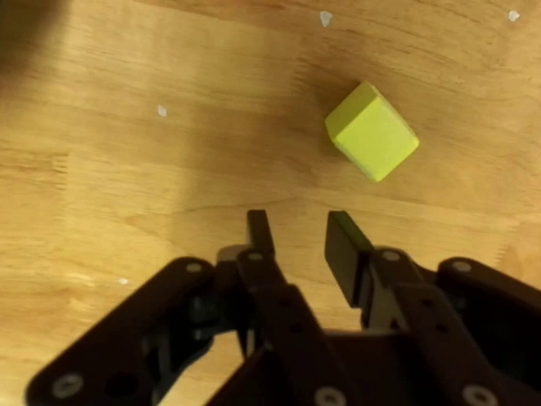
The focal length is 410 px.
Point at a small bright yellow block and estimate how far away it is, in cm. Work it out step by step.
Location: (372, 134)
Edge pixels: (342, 101), (398, 164)
Size in pixels = √((398 - 342)² + (164 - 101)²) = 84 px
Physical size ≈ 4.2 cm
Depth = focal length · physical size / size in pixels = 410 · 4.2 / 84 = 20.5 cm
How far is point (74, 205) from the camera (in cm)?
23.1
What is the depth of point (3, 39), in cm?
19.5
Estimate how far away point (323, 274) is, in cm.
26.0
